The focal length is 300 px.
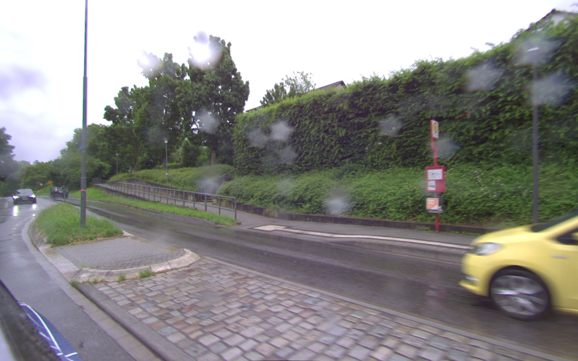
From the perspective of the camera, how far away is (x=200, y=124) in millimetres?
26675

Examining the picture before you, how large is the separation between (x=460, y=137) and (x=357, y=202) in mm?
4198

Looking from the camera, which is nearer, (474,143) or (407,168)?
(474,143)

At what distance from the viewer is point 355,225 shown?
35.0 feet

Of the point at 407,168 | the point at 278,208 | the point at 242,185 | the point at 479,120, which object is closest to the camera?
the point at 479,120

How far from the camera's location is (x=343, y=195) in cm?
1165

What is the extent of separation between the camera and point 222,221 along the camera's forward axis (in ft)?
39.7

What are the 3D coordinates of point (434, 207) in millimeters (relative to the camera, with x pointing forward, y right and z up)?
(8652, 4312, -772)

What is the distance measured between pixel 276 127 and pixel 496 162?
406 inches

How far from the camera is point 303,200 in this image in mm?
13308

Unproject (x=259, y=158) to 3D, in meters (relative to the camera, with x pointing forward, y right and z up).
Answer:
(18.27, -1.50, 1.20)

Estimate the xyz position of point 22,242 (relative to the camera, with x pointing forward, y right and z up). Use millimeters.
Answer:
(7919, -6914, -1607)

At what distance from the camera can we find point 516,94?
9.39 metres

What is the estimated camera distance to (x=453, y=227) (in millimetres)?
8707

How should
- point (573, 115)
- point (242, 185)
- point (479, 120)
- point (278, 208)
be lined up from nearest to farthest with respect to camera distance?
point (573, 115)
point (479, 120)
point (278, 208)
point (242, 185)

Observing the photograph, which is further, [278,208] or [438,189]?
[278,208]

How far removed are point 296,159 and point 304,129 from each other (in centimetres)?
163

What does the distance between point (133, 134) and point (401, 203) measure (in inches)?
1419

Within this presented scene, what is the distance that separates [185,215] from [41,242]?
6.91m

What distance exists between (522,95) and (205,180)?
18877mm

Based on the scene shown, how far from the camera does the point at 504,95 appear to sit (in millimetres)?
9602

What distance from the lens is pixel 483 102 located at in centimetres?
1019
